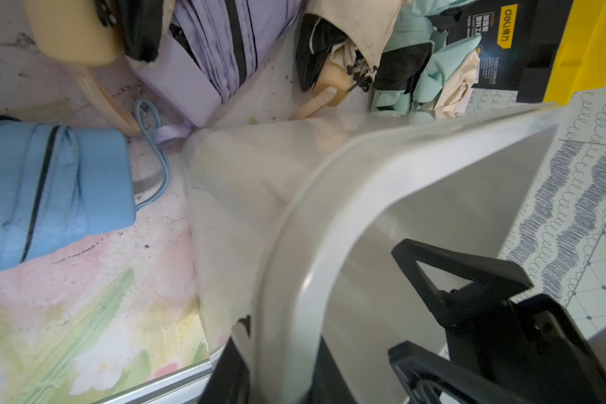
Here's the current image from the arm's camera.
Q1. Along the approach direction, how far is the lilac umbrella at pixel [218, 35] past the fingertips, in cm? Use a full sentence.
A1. The along-axis distance from the fingertips to the lilac umbrella at pixel [218, 35] works out to 9.6 cm.

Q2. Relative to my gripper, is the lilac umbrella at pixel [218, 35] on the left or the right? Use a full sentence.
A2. The lateral correction needed for the lilac umbrella at pixel [218, 35] is to the left.

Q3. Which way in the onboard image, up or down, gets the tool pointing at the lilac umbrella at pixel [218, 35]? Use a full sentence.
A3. To face the lilac umbrella at pixel [218, 35] head-on, the arm should shift in its camera frame up.

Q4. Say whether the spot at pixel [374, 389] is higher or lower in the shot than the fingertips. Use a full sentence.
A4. In the shot, the spot at pixel [374, 389] appears lower than the fingertips.

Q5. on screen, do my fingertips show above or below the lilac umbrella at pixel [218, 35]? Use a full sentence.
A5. The fingertips appear below the lilac umbrella at pixel [218, 35] in the picture.

